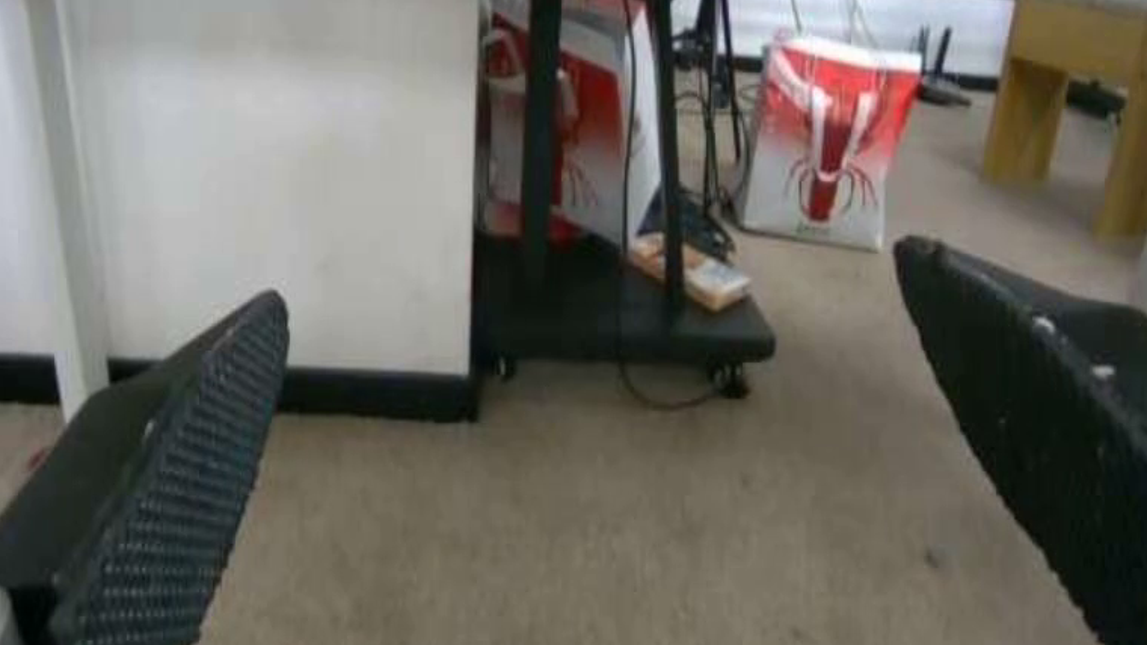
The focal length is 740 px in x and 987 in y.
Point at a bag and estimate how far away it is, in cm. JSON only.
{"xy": [835, 101], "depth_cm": 141.6}
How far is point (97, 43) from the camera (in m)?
0.781
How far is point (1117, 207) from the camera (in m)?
1.680
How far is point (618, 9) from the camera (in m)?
1.016
